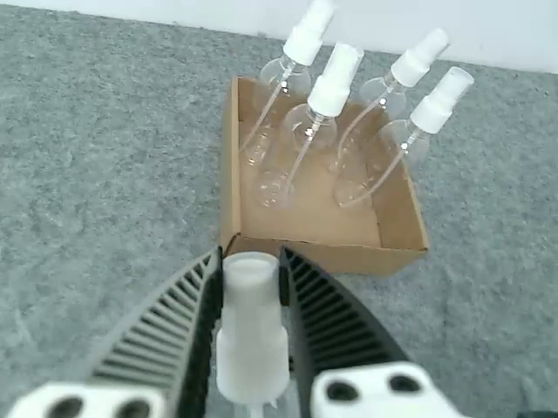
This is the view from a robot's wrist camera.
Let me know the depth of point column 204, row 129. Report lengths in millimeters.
411 millimeters.
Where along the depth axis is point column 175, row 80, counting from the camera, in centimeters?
44.0 centimeters.
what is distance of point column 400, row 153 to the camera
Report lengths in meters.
0.366 meters.
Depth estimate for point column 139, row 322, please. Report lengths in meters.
0.092 meters.
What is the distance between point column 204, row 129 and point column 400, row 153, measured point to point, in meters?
0.198 meters.
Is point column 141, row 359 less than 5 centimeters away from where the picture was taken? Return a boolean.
False
